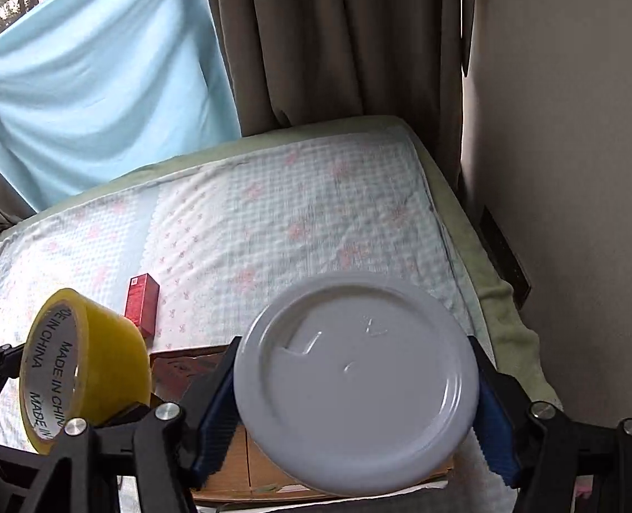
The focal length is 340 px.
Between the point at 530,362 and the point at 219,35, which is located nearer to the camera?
the point at 530,362

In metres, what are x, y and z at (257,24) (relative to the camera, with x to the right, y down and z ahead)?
(-0.142, -0.505, 0.613)

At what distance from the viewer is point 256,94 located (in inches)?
29.91

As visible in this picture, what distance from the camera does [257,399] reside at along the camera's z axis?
0.082 m

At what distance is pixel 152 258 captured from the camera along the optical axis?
2.013 ft

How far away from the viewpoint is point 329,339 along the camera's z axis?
9.2 cm

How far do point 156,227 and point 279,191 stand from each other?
0.907ft

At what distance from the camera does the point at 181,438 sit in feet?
0.227

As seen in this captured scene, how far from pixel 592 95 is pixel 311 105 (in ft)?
2.107

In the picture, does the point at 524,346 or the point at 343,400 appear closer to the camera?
the point at 343,400

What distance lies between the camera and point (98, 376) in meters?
0.125

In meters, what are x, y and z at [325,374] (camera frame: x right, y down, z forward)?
(0.002, 0.031, 0.086)

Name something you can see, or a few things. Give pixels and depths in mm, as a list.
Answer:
- beige wall (630, 153): 265 mm
- box (252, 475): 353 mm
- tape roll (102, 364): 130 mm
- white-lidded tub (357, 391): 83 mm
- blue cloth (91, 97): 835 mm

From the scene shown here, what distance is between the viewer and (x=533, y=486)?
4.4cm

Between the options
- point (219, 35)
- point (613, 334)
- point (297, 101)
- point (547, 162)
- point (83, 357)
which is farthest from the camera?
point (297, 101)

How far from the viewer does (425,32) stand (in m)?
0.599

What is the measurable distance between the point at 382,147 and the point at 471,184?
0.320 m

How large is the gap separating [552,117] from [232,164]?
63.6 cm
